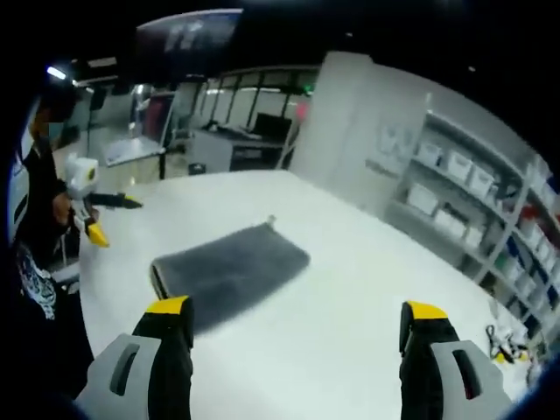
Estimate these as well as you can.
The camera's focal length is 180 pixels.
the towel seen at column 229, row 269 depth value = 35 centimetres.
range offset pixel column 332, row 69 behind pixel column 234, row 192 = 162 centimetres.
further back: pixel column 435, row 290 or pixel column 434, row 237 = Pixel column 434, row 237.
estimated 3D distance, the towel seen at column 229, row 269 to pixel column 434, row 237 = 282 centimetres.
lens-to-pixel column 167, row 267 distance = 29 centimetres.
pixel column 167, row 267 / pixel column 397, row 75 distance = 336 centimetres.
